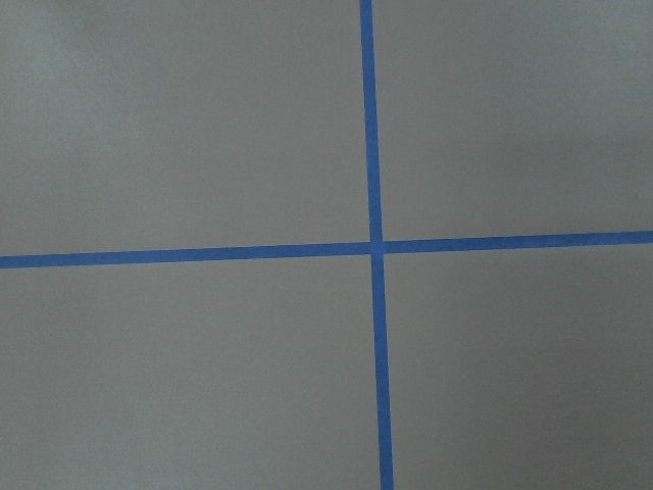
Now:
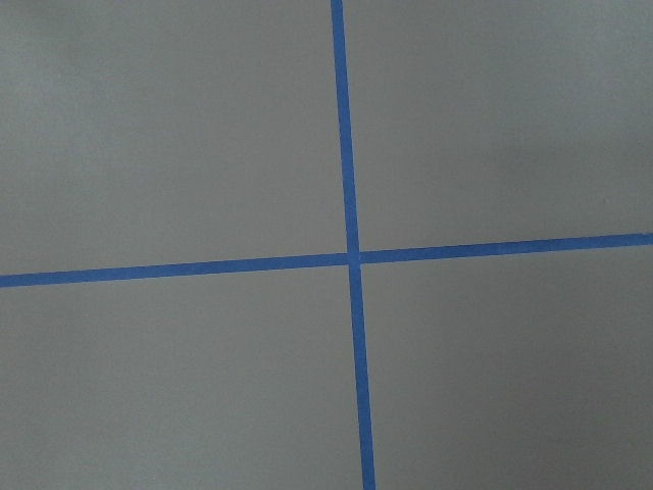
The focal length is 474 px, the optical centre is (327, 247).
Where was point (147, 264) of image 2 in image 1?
[163, 249]
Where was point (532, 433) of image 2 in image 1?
[555, 432]
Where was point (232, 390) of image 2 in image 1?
[248, 380]
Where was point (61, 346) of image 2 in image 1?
[74, 330]
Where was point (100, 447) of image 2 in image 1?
[112, 434]
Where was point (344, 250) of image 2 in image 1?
[367, 239]
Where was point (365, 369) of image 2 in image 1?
[386, 361]
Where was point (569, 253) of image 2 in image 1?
[600, 248]
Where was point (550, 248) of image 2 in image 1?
[580, 243]
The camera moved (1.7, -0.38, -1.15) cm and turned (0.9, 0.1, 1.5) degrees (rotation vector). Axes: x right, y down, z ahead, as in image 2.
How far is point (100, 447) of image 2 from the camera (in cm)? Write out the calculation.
Same point in image 1: (112, 434)
Lens distortion: small
Corrected for the turn = (112, 434) rotated by (-0.9, -0.1, -1.5) degrees = (115, 448)
Shift in x = 115 - 100 = 15 px
Pixels from centre = 115 - 327 = -212 px
Depth = (focal length * move right - pixels from centre * move ahead) / shift = (474 * 1.7 - (-212) * (-1.15)) / 15 = (805.8 - 243.8) / 15 = 562 / 15 = 37.5 cm
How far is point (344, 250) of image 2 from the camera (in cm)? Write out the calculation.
Same point in image 1: (367, 239)
Lens distortion: small
Corrected for the turn = (367, 239) rotated by (-0.9, -0.1, -1.5) degrees = (366, 245)
Shift in x = 366 - 344 = 22 px
Pixels from centre = 366 - 327 = 39 px
Depth = (focal length * move right - pixels from centre * move ahead) / shift = (474 * 1.7 - 39 * (-1.15)) / 22 = (805.8 - (-44.85)) / 22 = 850.65 / 22 = 38.7 cm
